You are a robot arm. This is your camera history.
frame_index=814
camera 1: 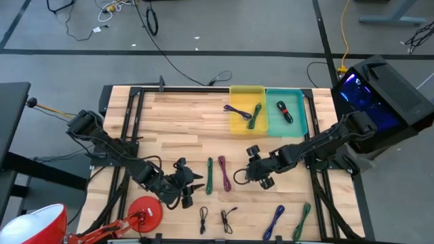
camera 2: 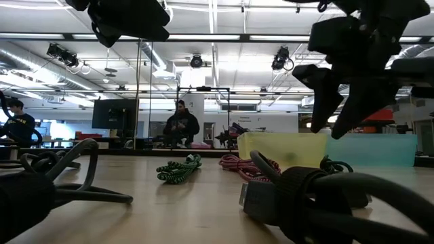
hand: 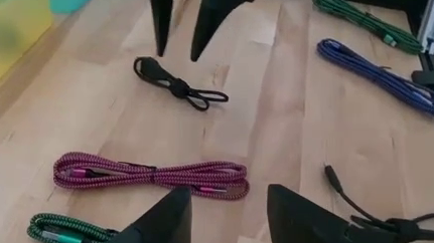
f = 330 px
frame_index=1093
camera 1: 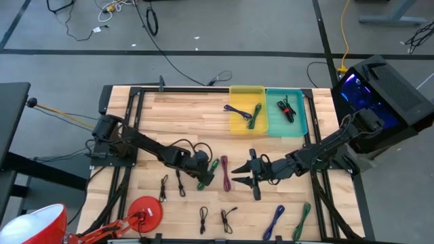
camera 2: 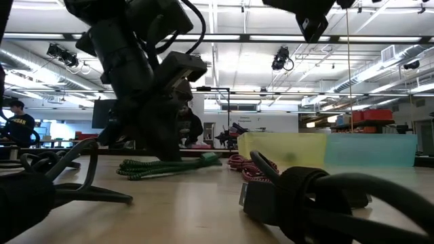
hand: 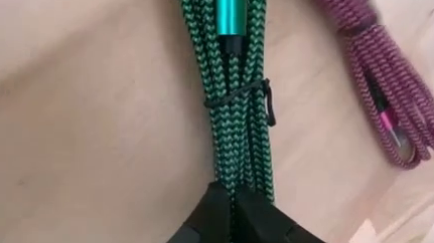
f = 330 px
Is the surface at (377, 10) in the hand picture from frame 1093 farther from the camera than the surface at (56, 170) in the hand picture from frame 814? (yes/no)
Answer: No
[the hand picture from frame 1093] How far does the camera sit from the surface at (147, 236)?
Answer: Approx. 4.1 inches
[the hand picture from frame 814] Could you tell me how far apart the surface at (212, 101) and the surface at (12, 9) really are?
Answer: Approx. 9.1 inches
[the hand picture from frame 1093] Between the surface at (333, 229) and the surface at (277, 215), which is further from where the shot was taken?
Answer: The surface at (333, 229)
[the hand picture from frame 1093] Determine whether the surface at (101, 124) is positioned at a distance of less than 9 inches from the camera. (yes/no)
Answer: Yes
